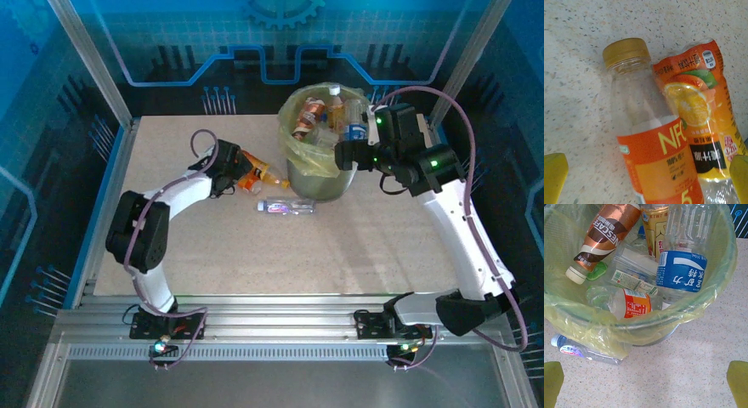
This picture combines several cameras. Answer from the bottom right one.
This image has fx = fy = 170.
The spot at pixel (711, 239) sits 8.8 in from the camera.
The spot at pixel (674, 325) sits 6.6 in from the camera.
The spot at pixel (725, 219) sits 8.4 in from the camera.
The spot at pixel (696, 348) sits 16.7 in from the camera.
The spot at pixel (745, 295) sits 18.7 in from the camera.
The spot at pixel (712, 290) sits 6.9 in from the camera.
